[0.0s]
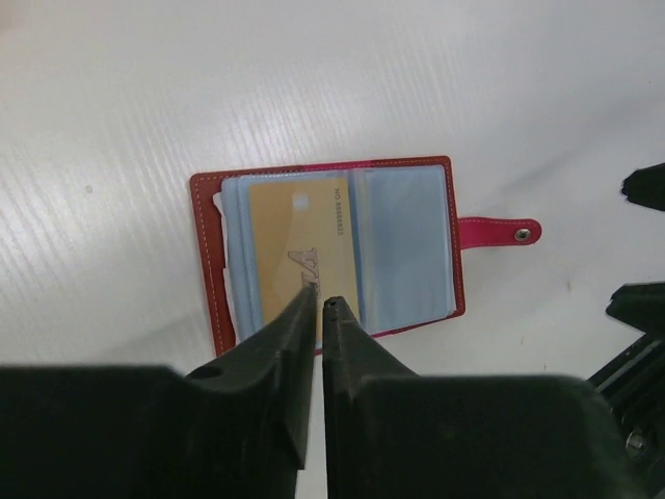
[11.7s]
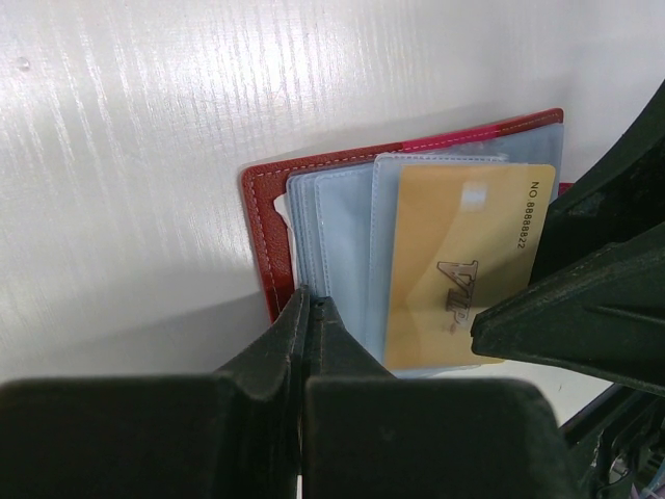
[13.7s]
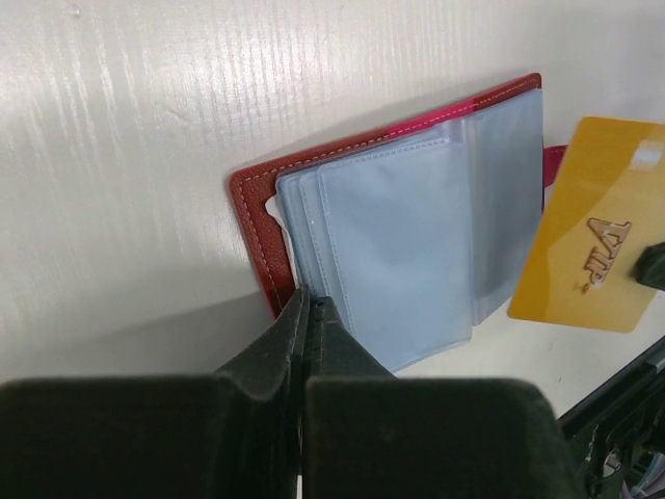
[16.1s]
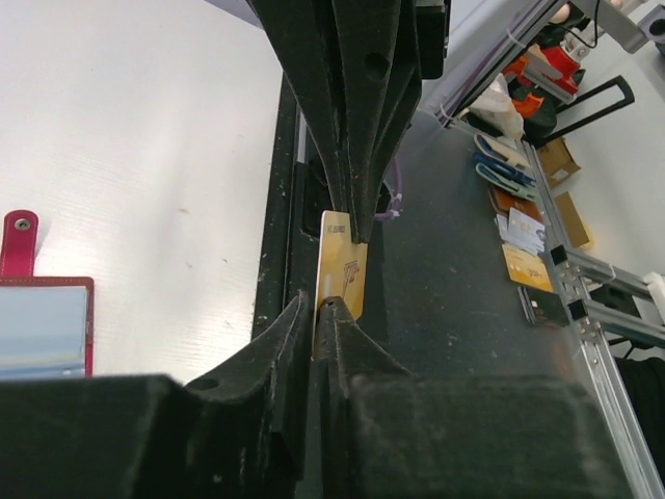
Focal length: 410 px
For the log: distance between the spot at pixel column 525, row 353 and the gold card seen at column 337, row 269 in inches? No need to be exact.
The actual distance between the spot at pixel column 525, row 353 and the gold card seen at column 337, row 269 is close to 20 inches.

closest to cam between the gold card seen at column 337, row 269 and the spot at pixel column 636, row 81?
Comparing how far the gold card seen at column 337, row 269 and the spot at pixel column 636, row 81 are from the camera, the nearer is the gold card seen at column 337, row 269.

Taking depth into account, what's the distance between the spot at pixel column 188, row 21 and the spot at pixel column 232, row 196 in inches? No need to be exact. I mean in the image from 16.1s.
The 3D distance between the spot at pixel column 188, row 21 and the spot at pixel column 232, row 196 comes to 12 inches.

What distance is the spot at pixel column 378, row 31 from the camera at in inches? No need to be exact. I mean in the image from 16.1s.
From the look of it, the spot at pixel column 378, row 31 is 5 inches from the camera.

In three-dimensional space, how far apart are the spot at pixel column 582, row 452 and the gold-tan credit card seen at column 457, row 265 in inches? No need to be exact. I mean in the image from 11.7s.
In the real scene, the spot at pixel column 582, row 452 and the gold-tan credit card seen at column 457, row 265 are separated by 11 inches, point to point.

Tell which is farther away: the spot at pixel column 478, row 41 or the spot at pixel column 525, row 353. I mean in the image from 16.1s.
Of the spot at pixel column 478, row 41 and the spot at pixel column 525, row 353, the one with the larger depth is the spot at pixel column 478, row 41.

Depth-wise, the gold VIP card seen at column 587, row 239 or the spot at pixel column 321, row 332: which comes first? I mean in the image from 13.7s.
In the depth comparison of the gold VIP card seen at column 587, row 239 and the spot at pixel column 321, row 332, the closer one is the spot at pixel column 321, row 332.

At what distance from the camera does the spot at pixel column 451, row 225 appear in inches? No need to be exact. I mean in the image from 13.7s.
The z-distance from the camera to the spot at pixel column 451, row 225 is 7 inches.

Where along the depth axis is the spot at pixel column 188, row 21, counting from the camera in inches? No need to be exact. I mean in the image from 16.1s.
From the look of it, the spot at pixel column 188, row 21 is 22 inches from the camera.

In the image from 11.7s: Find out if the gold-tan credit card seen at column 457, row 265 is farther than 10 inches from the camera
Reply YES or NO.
NO

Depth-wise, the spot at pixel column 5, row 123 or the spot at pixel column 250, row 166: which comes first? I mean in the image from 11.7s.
Of the spot at pixel column 5, row 123 and the spot at pixel column 250, row 166, the one in front from the camera's view is the spot at pixel column 5, row 123.

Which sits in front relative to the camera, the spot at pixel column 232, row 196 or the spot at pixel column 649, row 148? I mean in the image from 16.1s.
The spot at pixel column 232, row 196 and the spot at pixel column 649, row 148 differ in depth, and the closer of them is the spot at pixel column 232, row 196.

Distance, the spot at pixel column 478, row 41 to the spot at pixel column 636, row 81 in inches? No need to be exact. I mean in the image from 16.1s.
From the spot at pixel column 478, row 41 to the spot at pixel column 636, row 81 it is 85 inches.

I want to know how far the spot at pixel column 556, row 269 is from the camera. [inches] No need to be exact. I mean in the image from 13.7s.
Looking through the camera, the spot at pixel column 556, row 269 is about 6 inches away.

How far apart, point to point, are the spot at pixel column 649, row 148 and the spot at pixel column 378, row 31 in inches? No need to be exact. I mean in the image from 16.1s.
The estimated distance from the spot at pixel column 378, row 31 to the spot at pixel column 649, row 148 is 101 inches.

